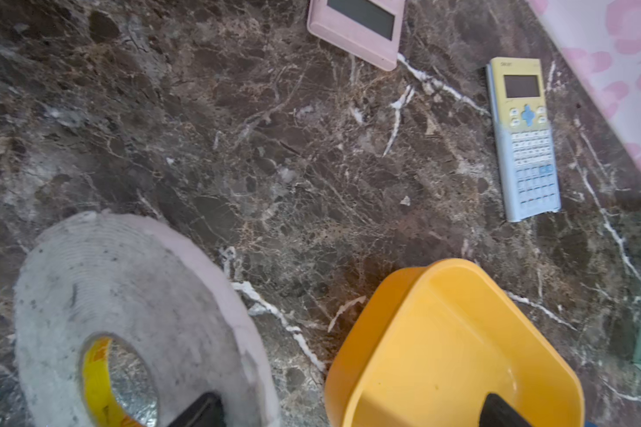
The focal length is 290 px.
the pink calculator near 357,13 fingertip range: 10.3 inches
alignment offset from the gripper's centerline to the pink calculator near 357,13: right: 0.2 inches, up: 5.4 inches
